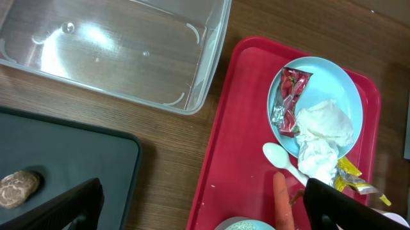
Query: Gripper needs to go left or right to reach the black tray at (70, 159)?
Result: left
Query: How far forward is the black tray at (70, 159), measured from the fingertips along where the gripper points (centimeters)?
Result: 16.4 cm
